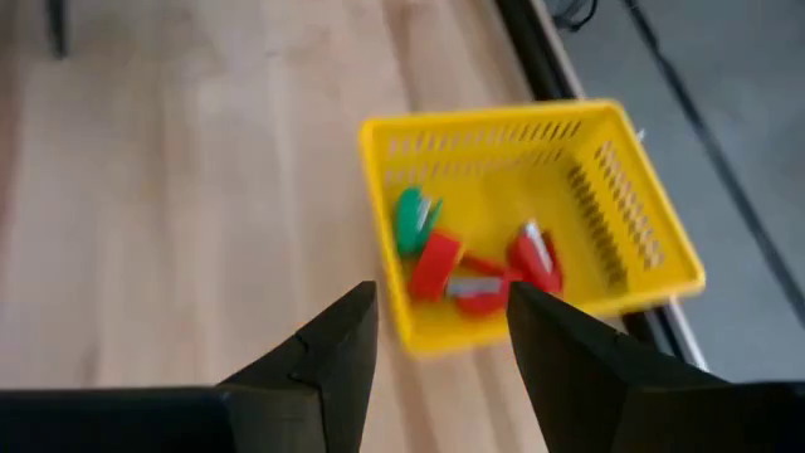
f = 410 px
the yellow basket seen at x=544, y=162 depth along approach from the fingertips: 159 millimeters
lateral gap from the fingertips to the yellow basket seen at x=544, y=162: right 73 millimeters
